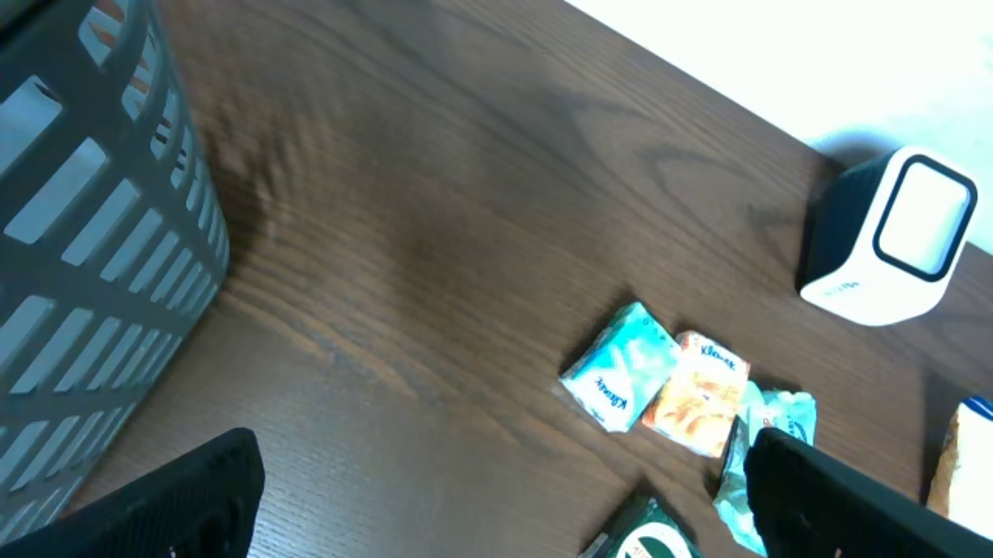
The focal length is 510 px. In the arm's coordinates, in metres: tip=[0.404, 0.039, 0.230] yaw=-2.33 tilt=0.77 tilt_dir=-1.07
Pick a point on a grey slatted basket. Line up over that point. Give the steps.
Grey slatted basket: at (115, 247)
Spot straight below the gripper: (389, 429)
Error right in the image ≈ -0.106 m
Error up in the image ≈ 0.061 m
Image right, in the arm's axes = (cos(yaw), sin(yaw)) = (cos(-2.33), sin(-2.33)) = (-0.688, -0.725)
Image up, in the arm's axes = (-sin(yaw), cos(yaw)) = (0.725, -0.688)
Move = error right × image right + error up × image up = -0.106 × (-0.688, -0.725) + 0.061 × (0.725, -0.688) = (0.117, 0.035) m
Goal = tip + move = (0.404, 0.039) + (0.117, 0.035) = (0.521, 0.074) m
Length of the move = √(0.117² + 0.035²) = 0.122 m
Already lined up (within 0.02 m)? 0.122 ≥ 0.02, so no
